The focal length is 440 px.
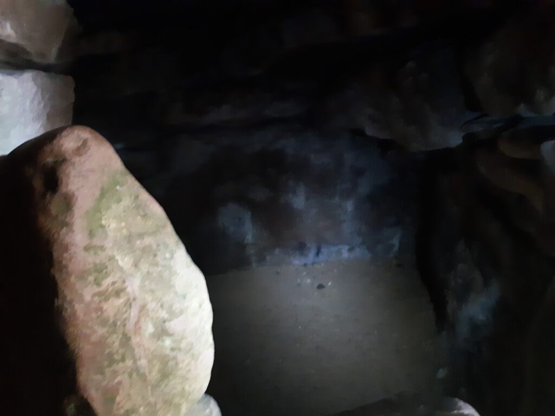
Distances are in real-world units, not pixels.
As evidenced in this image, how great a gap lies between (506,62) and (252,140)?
0.83 meters

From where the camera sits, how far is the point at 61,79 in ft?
4.29

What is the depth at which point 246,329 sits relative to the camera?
1.49 metres

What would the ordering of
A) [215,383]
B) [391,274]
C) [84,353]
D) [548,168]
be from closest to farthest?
[84,353], [548,168], [215,383], [391,274]

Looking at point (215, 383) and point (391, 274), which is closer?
point (215, 383)

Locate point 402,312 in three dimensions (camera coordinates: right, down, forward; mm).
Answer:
(424, 354, 1495)

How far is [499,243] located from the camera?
1.12 metres

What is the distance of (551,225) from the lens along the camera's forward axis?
0.88 metres

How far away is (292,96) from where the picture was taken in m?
1.38

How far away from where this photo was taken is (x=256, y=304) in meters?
1.56

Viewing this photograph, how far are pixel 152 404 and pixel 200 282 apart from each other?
20 cm

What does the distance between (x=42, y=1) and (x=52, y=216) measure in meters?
0.82

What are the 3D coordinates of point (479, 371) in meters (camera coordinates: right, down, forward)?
(0.54, 0.44, 1.18)

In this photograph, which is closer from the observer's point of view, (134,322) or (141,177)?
(134,322)

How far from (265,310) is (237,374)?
0.25 meters

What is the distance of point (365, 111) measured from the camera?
127 cm

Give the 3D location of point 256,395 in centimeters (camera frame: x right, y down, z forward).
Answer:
(-6, 56, 132)

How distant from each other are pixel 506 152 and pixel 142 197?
78 centimetres

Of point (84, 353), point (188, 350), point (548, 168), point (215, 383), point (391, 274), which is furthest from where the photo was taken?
point (391, 274)

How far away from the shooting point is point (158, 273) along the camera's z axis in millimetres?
679

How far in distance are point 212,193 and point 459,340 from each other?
3.04 ft

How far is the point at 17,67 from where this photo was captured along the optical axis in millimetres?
1116

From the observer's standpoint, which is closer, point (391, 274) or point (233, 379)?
point (233, 379)
